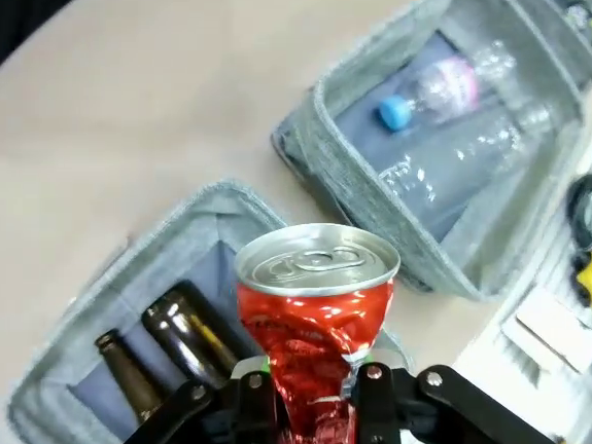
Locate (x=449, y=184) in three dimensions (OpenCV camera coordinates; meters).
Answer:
(0.157, -0.040, 0.362)

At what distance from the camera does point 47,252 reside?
30.0 cm

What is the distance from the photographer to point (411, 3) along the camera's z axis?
0.845ft

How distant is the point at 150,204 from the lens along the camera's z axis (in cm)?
32.1

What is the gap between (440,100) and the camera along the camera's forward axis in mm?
332

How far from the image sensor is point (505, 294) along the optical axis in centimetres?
26.6

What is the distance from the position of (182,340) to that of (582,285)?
65.7 centimetres

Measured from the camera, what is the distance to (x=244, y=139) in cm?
34.1

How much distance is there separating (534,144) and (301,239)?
1.277ft

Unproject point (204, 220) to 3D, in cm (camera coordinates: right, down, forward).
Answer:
(-7.9, -0.2, 31.5)

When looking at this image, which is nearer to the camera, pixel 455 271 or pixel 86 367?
pixel 455 271

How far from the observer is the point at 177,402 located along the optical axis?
9.9 centimetres

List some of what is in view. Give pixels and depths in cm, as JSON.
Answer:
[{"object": "red can", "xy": [315, 316], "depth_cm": 10.5}]

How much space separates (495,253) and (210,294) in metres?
0.26

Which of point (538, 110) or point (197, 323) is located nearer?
point (197, 323)

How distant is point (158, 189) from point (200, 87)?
0.11 meters

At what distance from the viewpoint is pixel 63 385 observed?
10.86 inches

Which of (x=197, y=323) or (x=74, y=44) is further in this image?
(x=74, y=44)
